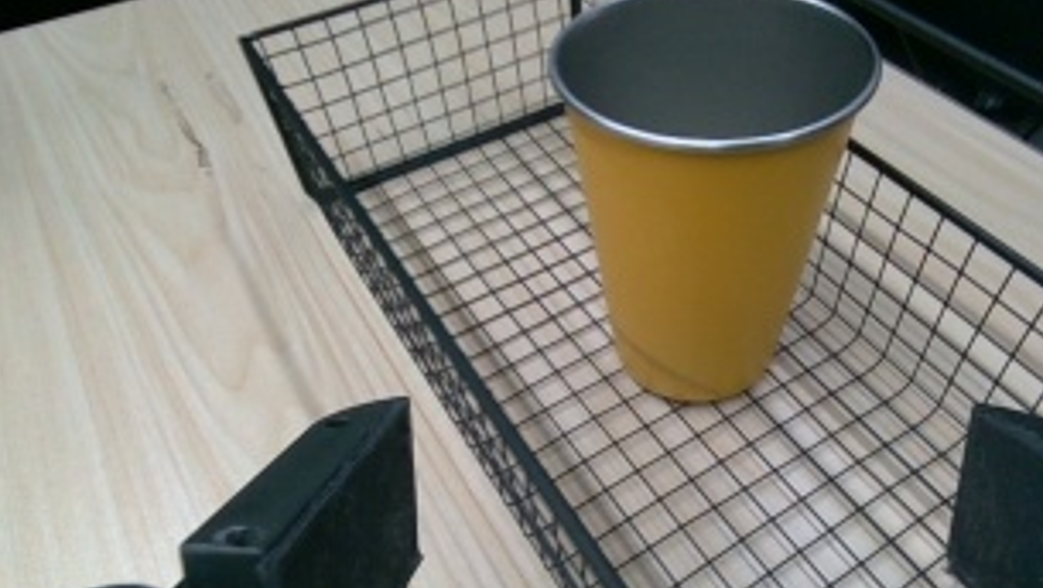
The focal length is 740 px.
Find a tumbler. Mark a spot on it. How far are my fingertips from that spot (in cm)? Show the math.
Where the fingertips would meet: at (669, 443), depth ≈ 11.2 cm
Tumbler: at (713, 182), depth ≈ 17.7 cm
Forward = object depth - fingertip depth = 17.7 - 11.2 = 6.5 cm
Right of the fingertips ≈ 1.6 cm
Down from the fingertips ≈ -5.7 cm
Distance = √(forward² + right² + down²) = √(6.5² + 1.6² + (-5.7)²) = 8.8 cm
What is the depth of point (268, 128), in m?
0.37
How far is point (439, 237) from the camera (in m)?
0.32
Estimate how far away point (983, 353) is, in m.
0.28
